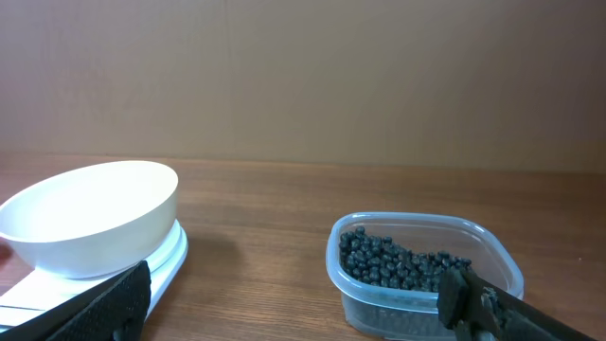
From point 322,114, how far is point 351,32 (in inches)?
5.99

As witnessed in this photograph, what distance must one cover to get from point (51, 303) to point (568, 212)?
26.07 inches

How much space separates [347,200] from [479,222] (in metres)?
0.19

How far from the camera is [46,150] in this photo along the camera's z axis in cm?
72.0

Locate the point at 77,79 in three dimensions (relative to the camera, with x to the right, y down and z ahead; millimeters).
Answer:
(-462, -188, 631)

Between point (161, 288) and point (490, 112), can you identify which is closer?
point (161, 288)

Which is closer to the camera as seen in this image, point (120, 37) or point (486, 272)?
point (486, 272)

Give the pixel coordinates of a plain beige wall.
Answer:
(304, 77)

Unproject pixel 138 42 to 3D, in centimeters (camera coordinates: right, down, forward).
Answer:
(-30.7, -24.3, 58.0)

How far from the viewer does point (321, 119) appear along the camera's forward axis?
599 millimetres

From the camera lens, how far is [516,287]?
9.34 inches

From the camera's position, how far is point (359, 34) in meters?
0.52

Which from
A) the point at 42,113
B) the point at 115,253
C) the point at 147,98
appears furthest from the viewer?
the point at 42,113

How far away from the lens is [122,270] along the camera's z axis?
0.30 metres

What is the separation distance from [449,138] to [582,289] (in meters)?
0.32

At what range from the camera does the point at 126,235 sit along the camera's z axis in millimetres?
277

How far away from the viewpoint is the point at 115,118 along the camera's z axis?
25.99 inches

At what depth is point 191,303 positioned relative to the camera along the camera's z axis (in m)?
0.32
